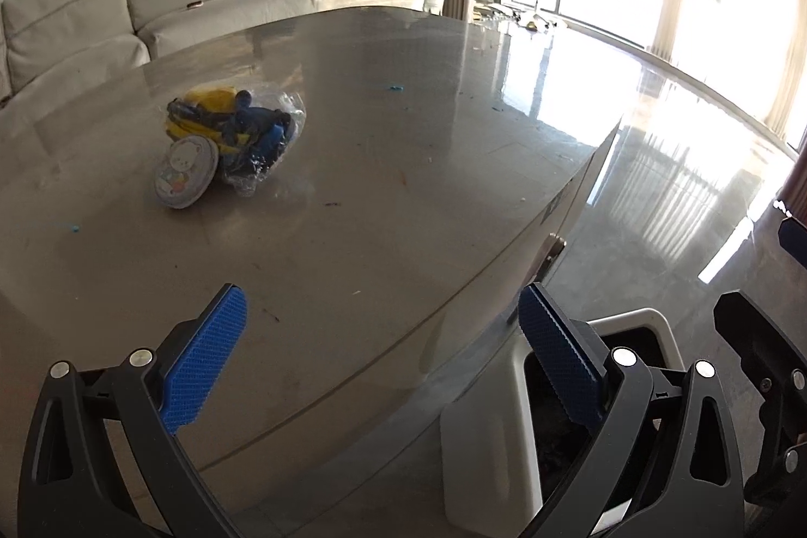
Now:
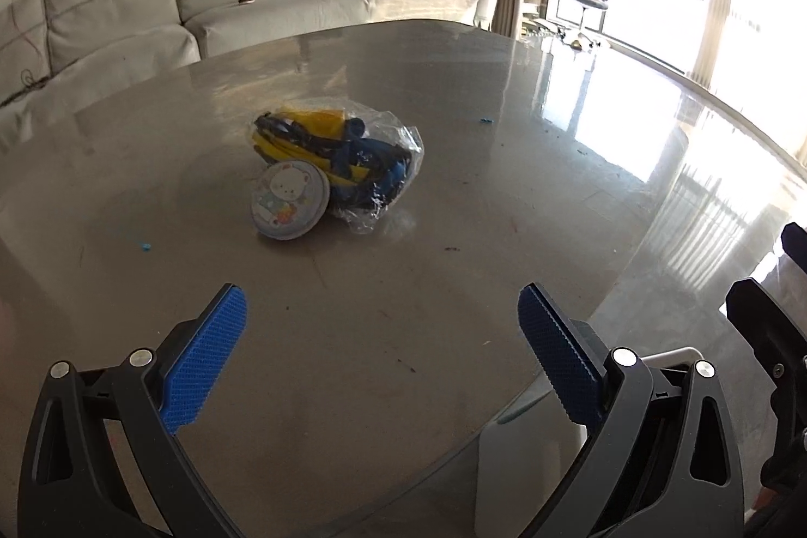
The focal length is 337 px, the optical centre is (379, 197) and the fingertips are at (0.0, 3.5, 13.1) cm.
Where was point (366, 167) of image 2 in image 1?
[248, 133]
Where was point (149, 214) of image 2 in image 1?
[83, 201]
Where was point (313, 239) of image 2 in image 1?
[205, 205]
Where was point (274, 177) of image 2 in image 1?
[173, 152]
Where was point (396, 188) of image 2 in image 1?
[276, 150]
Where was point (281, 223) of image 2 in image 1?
[175, 192]
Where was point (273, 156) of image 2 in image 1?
[177, 135]
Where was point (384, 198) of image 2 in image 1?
[265, 160]
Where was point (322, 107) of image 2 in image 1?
[220, 86]
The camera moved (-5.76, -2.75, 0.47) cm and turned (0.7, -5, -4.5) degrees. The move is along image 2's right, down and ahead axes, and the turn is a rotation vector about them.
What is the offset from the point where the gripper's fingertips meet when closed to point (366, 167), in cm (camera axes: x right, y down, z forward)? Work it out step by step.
Match in image 1: (248, 133)
Lens distortion: too large to triangulate
Depth by eye ≈ 21.6 cm
Right of the camera = (x - centre x) * depth / focal length = (366 - 379) * 21.6 / 337 = -0.8 cm
Down from the camera = (y - centre y) * depth / focal length = (167 - 197) * 21.6 / 337 = -1.9 cm
Offset = (right, down, depth) - fingertips = (-0.8, -1.9, 21.6) - (0.0, 3.5, 13.1) = (-0.8, -5.4, 8.5) cm
Between the fingers? no
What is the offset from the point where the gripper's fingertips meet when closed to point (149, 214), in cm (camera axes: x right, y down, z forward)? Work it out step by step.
Match in image 1: (83, 201)
Lens distortion: too large to triangulate
Depth by eye ≈ 23.0 cm
Right of the camera ≈ -18.9 cm
Down from the camera ≈ 1.4 cm
Offset = (right, down, depth) - fingertips = (-18.9, 1.4, 23.0) - (0.0, 3.5, 13.1) = (-18.9, -2.1, 9.9) cm
Between the fingers? no
